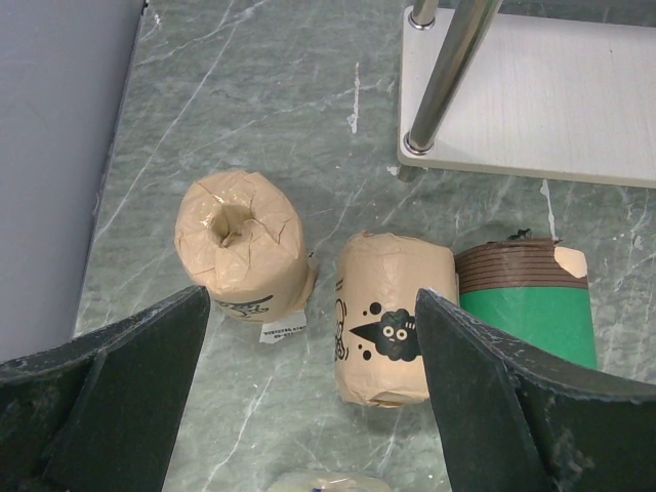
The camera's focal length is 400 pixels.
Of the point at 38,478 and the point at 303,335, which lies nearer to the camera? point at 38,478
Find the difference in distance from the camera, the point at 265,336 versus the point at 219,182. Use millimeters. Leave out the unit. 66
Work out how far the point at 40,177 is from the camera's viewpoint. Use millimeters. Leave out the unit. 374
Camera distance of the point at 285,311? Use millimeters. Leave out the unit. 390
